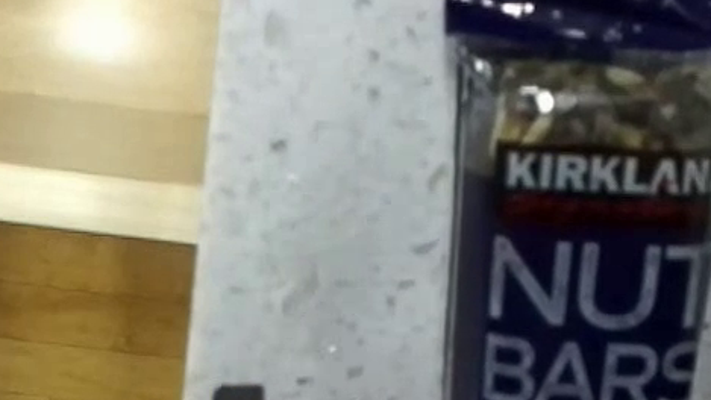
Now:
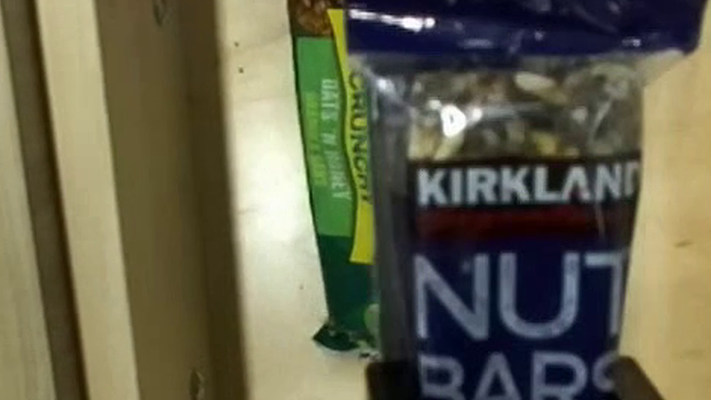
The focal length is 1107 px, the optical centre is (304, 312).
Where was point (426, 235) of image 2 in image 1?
moved
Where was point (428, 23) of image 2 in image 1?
moved
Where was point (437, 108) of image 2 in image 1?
moved
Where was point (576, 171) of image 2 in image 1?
moved
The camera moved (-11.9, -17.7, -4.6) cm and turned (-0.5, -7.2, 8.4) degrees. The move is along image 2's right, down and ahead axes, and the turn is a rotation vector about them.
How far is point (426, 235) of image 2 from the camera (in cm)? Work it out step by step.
Same point in image 1: it moved, so can't triangulate
Estimated depth ≈ 14.0 cm
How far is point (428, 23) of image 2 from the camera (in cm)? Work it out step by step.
Same point in image 1: it moved, so can't triangulate
Estimated depth ≈ 13.4 cm
